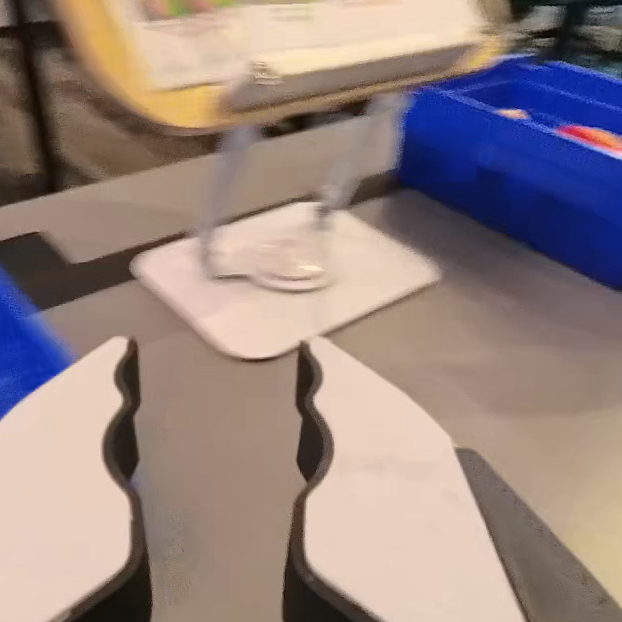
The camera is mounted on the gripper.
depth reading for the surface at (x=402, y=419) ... 10.1 centimeters
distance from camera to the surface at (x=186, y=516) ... 27.3 centimeters
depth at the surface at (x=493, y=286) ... 50.6 centimeters
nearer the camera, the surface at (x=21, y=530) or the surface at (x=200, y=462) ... the surface at (x=21, y=530)
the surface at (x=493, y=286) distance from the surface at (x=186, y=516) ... 34.3 centimeters
